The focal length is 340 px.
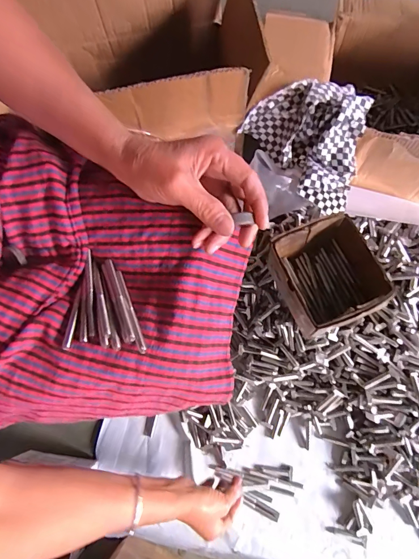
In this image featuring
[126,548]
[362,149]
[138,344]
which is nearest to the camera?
[138,344]

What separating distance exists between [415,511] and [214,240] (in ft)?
1.931

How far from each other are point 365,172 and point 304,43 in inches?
10.26

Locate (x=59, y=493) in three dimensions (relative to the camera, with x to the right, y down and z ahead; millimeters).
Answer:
(-145, 208, 326)

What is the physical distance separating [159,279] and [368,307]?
0.307 metres

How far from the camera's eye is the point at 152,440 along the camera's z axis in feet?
1.987

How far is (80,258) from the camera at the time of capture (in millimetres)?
338

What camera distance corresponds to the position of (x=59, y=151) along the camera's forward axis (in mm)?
344

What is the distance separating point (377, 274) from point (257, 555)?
0.491m

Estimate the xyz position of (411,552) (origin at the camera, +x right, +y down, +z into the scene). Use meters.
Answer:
(0.330, 0.446, 0.543)

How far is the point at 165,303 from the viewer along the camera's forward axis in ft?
1.039

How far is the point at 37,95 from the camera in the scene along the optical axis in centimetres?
29.6

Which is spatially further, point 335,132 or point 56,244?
point 335,132

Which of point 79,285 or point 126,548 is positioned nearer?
point 79,285

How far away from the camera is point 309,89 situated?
550 mm

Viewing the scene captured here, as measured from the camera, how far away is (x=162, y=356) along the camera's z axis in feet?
0.987

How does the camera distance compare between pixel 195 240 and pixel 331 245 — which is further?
pixel 331 245

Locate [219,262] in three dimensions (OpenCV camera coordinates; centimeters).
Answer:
(1.0, -1.6, 33.1)

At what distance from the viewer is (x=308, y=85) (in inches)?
21.86

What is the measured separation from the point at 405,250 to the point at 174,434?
51.8cm

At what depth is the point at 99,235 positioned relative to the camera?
0.340 metres

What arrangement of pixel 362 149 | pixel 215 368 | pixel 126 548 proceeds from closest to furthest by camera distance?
pixel 215 368, pixel 126 548, pixel 362 149

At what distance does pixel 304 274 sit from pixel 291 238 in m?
0.083
